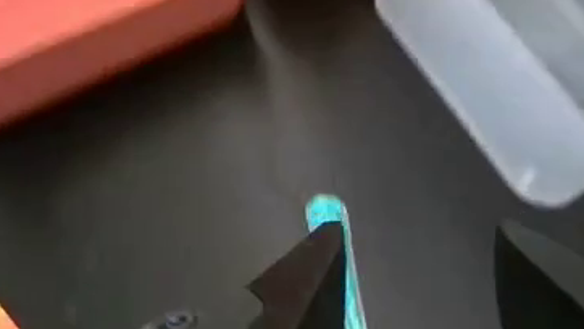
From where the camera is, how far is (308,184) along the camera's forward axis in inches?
10.56

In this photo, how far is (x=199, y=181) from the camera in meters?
0.270

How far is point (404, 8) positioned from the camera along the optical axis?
11.30 inches

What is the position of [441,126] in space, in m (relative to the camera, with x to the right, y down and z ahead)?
(0.083, -0.021, 0.284)

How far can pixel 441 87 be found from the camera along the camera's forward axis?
0.288m

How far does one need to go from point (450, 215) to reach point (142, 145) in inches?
6.30

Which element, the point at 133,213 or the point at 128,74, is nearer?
the point at 133,213

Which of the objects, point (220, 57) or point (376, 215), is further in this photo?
point (220, 57)

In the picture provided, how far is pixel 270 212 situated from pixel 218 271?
37mm

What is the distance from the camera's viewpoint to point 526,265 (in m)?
0.081

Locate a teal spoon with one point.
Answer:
(355,316)

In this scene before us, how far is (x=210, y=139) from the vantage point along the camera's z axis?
281mm

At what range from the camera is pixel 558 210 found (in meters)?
0.259

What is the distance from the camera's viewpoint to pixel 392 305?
0.780 ft

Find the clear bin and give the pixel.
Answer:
(578, 55)

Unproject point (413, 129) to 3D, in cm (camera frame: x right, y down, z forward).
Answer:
(6.7, -1.9, 28.3)

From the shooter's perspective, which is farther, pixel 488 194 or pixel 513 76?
pixel 488 194

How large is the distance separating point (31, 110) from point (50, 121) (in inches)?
0.41

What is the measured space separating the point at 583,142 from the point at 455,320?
98 millimetres
